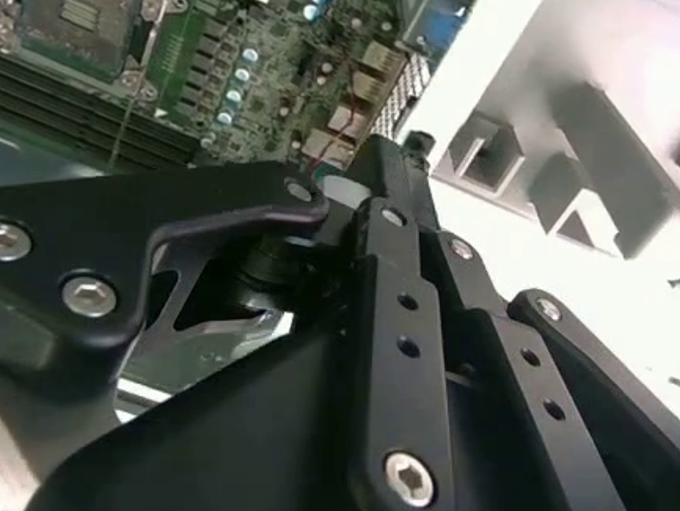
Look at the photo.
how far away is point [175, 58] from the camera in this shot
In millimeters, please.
around 338 mm

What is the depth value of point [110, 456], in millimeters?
around 60 mm

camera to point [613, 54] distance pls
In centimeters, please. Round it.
around 34 cm

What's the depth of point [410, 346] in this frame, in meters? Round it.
around 0.09 m

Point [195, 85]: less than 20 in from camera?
yes

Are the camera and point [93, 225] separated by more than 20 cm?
no

